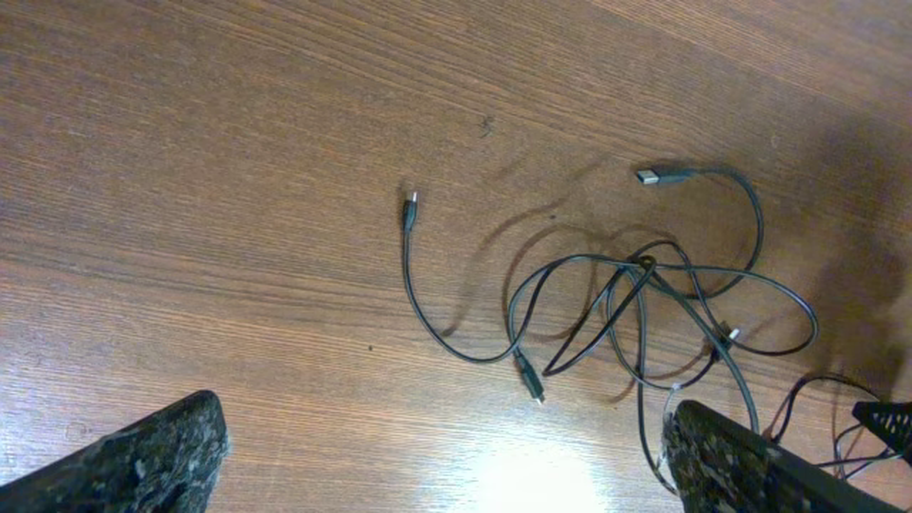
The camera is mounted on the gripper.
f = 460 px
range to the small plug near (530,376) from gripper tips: 27.8 cm
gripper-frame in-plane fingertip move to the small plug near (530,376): right: 5.7 cm and down: 17.0 cm
